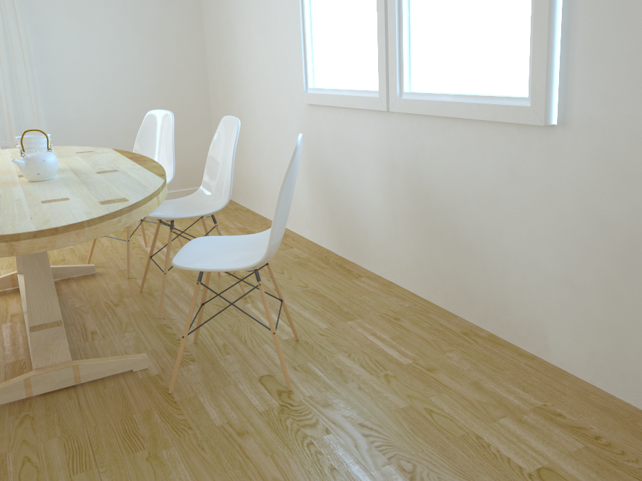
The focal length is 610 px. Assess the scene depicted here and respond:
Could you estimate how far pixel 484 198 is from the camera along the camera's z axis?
250 cm

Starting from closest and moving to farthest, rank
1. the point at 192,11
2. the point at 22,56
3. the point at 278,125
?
the point at 278,125 < the point at 22,56 < the point at 192,11

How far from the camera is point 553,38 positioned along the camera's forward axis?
203cm

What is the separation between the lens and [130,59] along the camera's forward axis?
4.92 metres

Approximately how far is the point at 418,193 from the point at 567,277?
87 cm

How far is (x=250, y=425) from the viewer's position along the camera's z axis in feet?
6.73

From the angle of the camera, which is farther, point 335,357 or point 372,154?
point 372,154

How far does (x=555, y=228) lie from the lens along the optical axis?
2206 mm

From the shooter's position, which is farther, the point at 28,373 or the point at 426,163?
the point at 426,163

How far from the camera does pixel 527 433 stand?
1953 mm

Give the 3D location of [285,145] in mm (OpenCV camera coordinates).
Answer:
(-243, -642, 4107)

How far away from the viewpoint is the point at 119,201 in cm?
206

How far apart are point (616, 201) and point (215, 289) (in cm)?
201

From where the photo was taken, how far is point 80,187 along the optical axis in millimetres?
2323

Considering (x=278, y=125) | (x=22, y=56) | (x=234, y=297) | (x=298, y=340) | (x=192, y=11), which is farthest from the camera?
(x=192, y=11)

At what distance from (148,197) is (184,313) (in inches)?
37.9

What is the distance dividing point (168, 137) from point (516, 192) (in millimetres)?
2176

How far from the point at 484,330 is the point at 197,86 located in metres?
3.58

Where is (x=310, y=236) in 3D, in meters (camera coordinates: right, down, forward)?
(-0.07, -0.03, 4.00)

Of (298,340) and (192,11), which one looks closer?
(298,340)

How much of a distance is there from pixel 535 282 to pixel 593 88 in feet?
2.48

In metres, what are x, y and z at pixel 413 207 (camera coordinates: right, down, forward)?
(0.44, -0.16, 2.94)

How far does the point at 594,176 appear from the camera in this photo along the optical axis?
2.02 m
